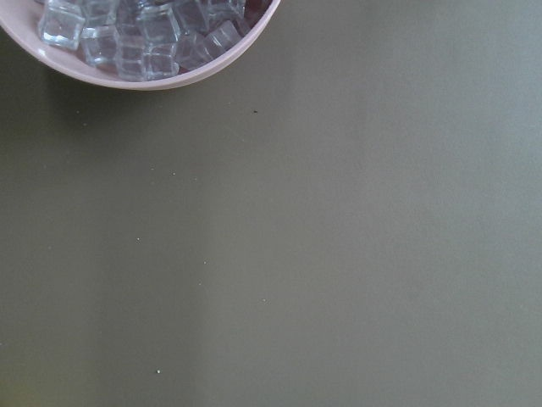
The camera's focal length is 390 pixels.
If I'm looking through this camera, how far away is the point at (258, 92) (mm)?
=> Approx. 327 millimeters
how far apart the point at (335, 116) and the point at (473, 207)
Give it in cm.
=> Approx. 13.9 centimeters
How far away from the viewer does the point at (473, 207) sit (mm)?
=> Approx. 330 millimeters
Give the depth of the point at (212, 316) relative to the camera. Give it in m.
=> Approx. 0.336 meters
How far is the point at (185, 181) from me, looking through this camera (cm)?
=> Approx. 33.1 centimeters
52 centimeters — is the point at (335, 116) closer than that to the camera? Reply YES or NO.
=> YES
